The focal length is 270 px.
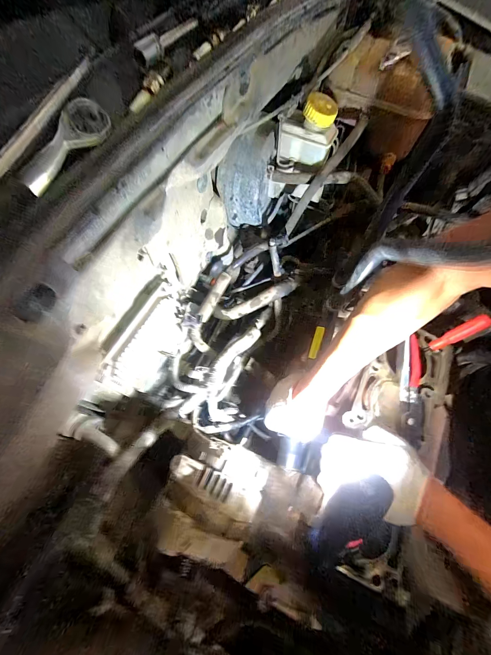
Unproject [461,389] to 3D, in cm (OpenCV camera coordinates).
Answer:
(42.6, 12.3, 52.7)

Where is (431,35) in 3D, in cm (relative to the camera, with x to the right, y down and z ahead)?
(38.3, -60.1, 55.2)

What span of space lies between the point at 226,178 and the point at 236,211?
0.067 metres

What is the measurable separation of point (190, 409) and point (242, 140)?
476 millimetres

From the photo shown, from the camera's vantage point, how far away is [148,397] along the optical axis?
481 millimetres

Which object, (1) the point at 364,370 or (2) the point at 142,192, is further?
(1) the point at 364,370

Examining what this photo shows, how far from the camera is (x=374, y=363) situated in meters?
0.487

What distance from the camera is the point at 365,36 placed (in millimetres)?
466

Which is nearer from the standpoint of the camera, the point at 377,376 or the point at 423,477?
the point at 423,477

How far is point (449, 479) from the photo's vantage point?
1.665ft

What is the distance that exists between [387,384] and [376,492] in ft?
0.577

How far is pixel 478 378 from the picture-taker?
51.1cm

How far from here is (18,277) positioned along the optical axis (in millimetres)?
186

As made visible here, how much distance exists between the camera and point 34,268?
0.190 m

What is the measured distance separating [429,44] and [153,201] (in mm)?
738

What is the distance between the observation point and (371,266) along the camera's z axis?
354 mm

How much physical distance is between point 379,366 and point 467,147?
413mm

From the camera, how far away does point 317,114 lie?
0.407 metres

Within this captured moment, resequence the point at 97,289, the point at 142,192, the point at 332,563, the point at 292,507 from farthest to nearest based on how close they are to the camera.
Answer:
the point at 292,507, the point at 332,563, the point at 97,289, the point at 142,192

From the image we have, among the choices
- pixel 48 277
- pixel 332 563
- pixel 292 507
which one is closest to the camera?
pixel 48 277

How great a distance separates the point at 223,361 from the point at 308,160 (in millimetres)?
389

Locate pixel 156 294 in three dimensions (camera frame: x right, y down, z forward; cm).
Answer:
(-14.1, -5.3, 42.3)
